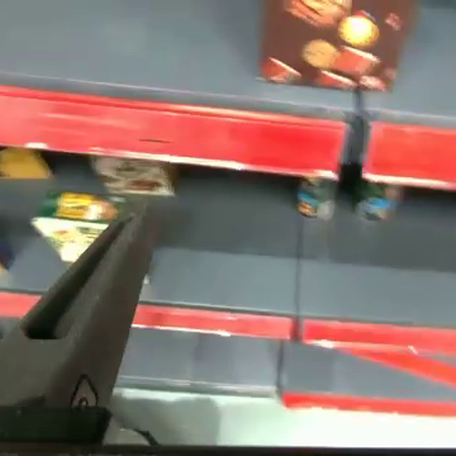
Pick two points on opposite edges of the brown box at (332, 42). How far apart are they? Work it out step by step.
True size: about 9.2 cm
Opposite edges: (264, 41), (402, 45)
Size in pixels = sqrt((402 - 264)^2 + (45 - 41)^2) = 138 px
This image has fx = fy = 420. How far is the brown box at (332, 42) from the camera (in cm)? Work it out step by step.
Distance from the camera = focal length * true size / size in pixels = 420 * 9.2 / 138 = 28.0 cm
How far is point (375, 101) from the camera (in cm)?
29.2
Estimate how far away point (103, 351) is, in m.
0.082
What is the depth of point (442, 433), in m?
0.965
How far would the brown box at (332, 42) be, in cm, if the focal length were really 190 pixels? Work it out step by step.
Distance from the camera = focal length * true size / size in pixels = 190 * 9.2 / 138 = 12.7 cm
